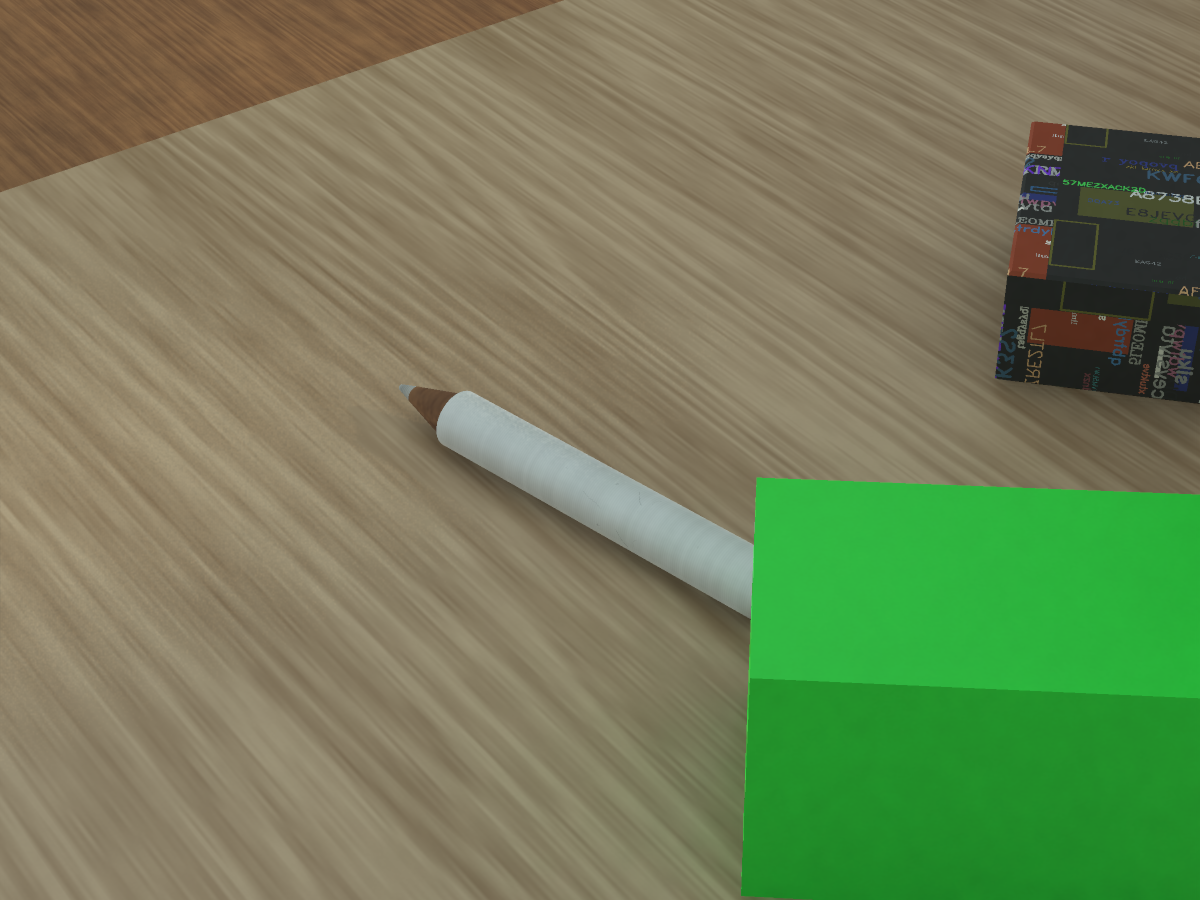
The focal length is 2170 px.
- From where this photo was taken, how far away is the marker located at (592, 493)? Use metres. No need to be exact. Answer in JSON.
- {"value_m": 0.45}
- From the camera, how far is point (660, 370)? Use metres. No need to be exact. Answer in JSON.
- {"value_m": 0.50}
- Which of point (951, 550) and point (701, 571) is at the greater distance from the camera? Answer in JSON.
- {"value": "point (701, 571)"}
